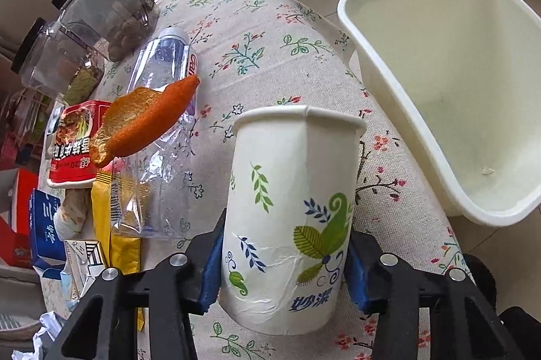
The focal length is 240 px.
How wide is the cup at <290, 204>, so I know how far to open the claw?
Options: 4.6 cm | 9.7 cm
4.6 cm
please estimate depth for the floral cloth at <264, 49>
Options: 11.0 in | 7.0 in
7.0 in
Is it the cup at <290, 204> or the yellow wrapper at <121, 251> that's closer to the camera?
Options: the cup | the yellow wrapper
the cup
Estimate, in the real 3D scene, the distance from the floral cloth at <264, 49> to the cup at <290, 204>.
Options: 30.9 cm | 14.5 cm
14.5 cm
